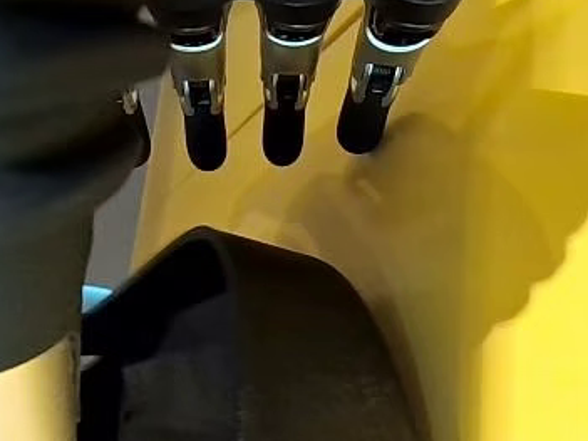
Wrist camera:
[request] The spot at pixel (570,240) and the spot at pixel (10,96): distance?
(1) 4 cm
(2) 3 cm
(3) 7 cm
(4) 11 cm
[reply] 4
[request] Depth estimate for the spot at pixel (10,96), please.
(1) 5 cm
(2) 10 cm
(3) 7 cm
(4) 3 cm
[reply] 1
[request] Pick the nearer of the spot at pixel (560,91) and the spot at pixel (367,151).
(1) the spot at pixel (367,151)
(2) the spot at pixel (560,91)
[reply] 2
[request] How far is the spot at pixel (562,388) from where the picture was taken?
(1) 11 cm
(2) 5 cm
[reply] 1
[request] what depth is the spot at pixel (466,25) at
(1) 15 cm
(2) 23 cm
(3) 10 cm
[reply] 1
